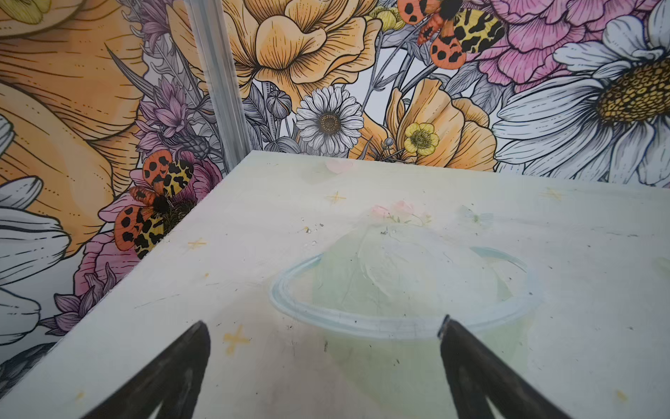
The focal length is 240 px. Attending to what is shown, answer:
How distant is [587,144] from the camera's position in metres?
0.385

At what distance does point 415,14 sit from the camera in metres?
0.331

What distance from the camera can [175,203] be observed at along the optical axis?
36.6 cm

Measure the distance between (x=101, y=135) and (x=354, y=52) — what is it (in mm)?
349

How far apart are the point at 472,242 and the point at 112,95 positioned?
0.450 m

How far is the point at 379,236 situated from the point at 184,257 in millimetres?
235

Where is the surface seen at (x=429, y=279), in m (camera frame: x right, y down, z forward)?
(0.099, 0.068, 0.256)

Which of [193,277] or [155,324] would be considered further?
[193,277]

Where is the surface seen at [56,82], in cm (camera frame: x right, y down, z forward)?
(-26.1, -11.1, 20.8)

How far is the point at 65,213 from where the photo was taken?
0.754 feet

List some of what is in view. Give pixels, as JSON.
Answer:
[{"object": "pale ring", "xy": [399, 319]}]

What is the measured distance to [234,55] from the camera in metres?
0.406

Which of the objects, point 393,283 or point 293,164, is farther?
point 293,164

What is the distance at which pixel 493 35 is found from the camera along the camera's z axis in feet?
1.081

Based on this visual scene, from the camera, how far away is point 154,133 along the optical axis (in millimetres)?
315

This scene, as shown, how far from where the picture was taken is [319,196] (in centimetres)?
36.7

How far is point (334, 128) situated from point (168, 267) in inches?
13.11

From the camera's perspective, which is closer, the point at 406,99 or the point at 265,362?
the point at 265,362
